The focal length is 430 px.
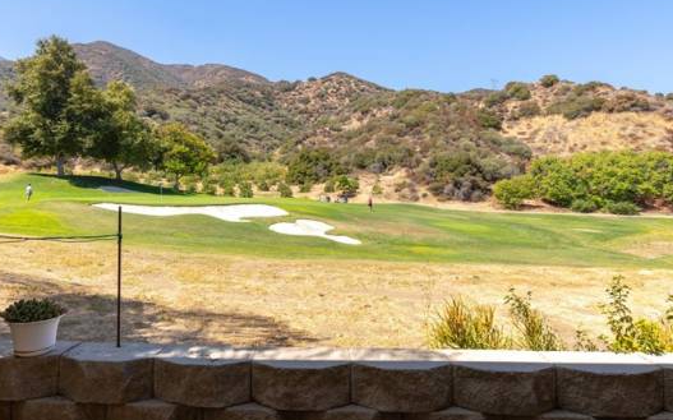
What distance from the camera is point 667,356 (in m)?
2.99

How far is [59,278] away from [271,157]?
45766 mm

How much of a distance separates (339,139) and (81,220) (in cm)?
4296

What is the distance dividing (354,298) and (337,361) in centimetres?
450

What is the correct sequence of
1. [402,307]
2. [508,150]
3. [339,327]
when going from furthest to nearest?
[508,150] > [402,307] > [339,327]

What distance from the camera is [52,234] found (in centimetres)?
1149

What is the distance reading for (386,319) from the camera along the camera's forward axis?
20.1 ft

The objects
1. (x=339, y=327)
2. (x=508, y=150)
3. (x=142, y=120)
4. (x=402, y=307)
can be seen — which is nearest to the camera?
(x=339, y=327)

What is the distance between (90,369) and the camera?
263cm

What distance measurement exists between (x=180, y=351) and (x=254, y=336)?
2.56 metres

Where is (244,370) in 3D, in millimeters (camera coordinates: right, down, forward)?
(-579, 991, 2693)

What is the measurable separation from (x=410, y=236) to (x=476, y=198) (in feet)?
66.4

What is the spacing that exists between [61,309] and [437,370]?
8.16ft

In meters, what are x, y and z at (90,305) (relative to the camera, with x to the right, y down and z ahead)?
(-3.57, 1.37, 6.05)

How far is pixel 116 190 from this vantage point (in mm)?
26804

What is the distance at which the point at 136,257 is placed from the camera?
30.9ft

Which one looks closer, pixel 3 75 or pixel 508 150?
pixel 508 150

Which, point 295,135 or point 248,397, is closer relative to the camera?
point 248,397

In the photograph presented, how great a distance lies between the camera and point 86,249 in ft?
33.4

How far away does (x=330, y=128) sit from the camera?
60.2m

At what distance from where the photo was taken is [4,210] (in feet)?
48.2

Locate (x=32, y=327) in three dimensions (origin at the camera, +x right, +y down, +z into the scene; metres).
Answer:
(-1.93, 0.74, 2.64)

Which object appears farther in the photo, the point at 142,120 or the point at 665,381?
the point at 142,120
